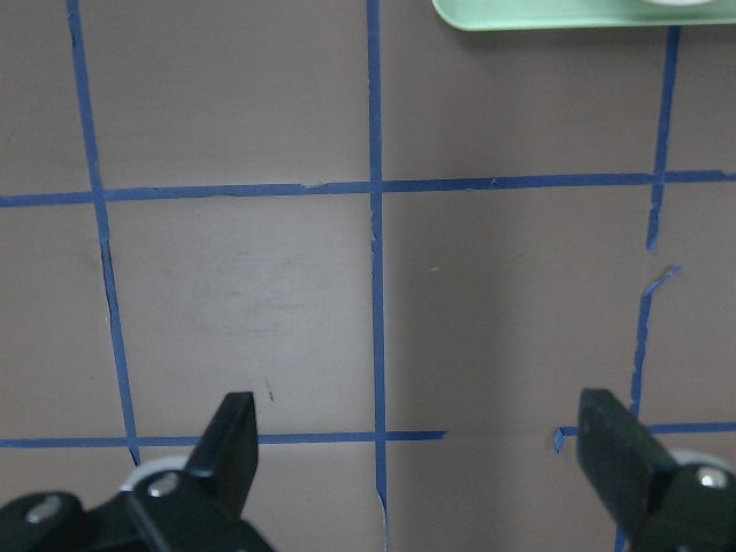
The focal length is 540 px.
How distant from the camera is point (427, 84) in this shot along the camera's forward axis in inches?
17.14

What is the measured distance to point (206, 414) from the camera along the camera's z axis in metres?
0.506

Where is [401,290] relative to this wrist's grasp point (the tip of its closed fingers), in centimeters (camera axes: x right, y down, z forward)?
(1.0, -2.4, 31.7)

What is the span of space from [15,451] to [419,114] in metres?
0.495

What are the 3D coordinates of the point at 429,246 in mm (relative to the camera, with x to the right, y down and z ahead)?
(45, -24, 467)

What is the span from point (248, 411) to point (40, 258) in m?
0.429

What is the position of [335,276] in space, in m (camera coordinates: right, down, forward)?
(-0.037, 0.002, 0.473)

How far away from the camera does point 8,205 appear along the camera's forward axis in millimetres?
459

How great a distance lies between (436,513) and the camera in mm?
531

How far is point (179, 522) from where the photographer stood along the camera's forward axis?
0.284ft

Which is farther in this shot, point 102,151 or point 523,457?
point 523,457

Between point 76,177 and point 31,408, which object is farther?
point 31,408

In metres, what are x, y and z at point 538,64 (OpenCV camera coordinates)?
(0.129, -0.168, 0.431)

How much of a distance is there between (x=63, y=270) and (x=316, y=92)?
27.2cm

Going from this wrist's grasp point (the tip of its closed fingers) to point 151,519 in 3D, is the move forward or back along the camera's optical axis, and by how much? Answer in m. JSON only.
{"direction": "back", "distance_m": 0.070}

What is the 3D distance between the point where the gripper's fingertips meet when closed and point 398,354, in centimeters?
33.4

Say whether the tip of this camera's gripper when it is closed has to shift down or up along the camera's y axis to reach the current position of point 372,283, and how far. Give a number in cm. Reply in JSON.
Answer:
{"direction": "up", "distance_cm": 3.1}

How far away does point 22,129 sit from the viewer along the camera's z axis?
44.4 centimetres

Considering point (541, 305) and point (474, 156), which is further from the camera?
point (541, 305)

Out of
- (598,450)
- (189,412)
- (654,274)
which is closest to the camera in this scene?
(598,450)

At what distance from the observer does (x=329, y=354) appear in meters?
0.491

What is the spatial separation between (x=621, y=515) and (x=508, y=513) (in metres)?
0.458

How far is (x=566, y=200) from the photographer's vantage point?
1.500ft

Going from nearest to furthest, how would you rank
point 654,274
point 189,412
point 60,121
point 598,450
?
point 598,450 → point 60,121 → point 654,274 → point 189,412

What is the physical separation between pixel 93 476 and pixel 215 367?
17.3 cm

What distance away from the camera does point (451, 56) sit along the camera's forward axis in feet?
1.410

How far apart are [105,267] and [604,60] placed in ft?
1.492
